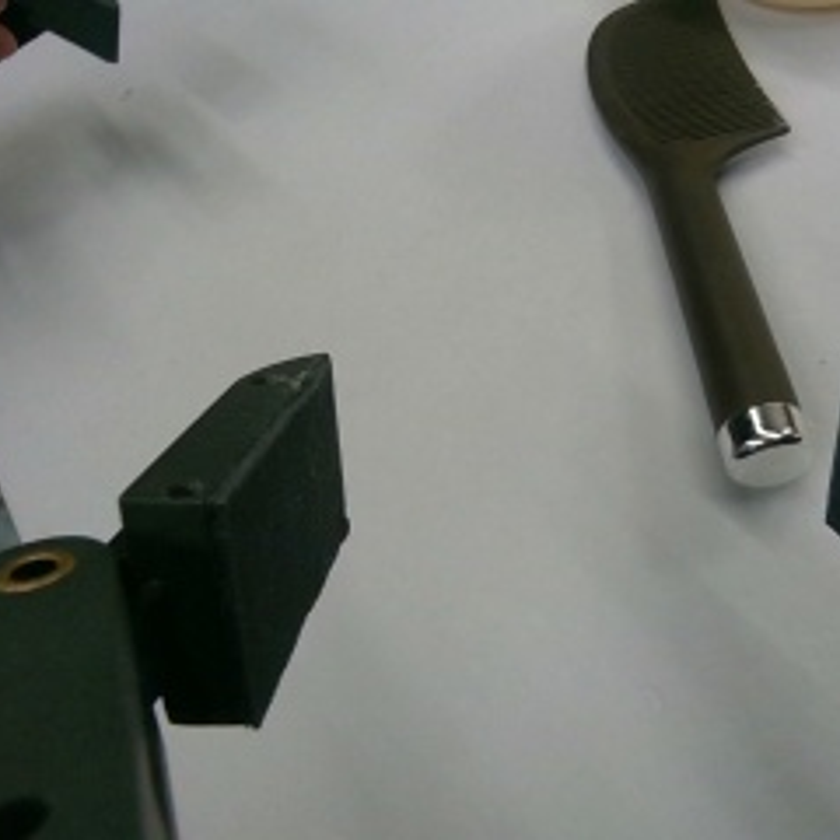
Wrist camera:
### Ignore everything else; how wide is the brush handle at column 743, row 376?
1.7cm

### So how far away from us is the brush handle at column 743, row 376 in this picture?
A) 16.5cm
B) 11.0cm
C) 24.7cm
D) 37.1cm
A

